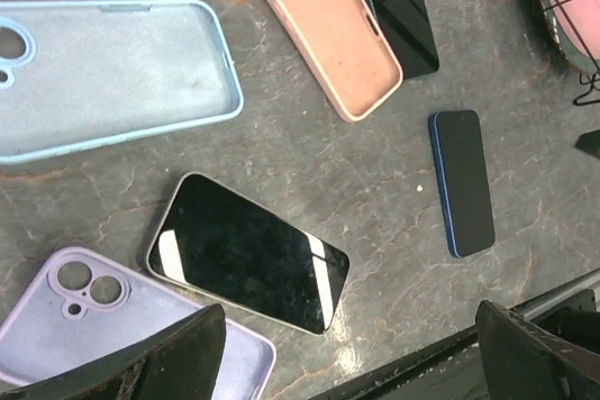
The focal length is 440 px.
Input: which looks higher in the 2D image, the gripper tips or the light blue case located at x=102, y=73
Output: The light blue case located at x=102, y=73
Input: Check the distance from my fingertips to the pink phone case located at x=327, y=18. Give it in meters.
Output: About 0.294 m
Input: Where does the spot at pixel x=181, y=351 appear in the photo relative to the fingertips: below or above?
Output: Below
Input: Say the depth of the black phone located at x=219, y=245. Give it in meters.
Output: About 0.288 m
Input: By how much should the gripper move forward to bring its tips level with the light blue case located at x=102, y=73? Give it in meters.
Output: About 0.164 m
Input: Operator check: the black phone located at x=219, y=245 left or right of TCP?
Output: Left
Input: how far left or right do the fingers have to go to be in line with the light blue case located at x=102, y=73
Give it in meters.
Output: Left by 0.145 m
